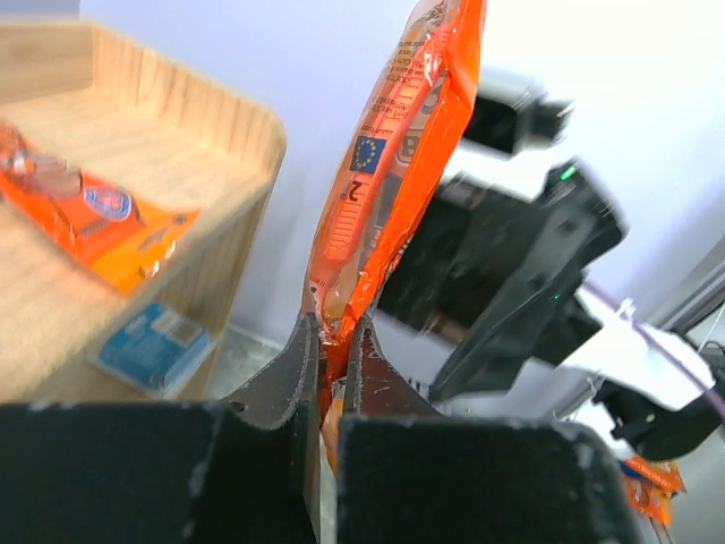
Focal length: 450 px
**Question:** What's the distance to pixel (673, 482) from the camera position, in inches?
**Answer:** ~35.8in

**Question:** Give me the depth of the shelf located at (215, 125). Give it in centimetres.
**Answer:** ~39.7cm

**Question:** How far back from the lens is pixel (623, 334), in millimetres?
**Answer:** ~387mm

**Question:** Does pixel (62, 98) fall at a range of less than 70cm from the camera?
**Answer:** yes

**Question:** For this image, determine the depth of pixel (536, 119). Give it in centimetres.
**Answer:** ~24.0cm

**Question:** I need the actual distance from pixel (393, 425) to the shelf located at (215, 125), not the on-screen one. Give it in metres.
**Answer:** ~0.414m

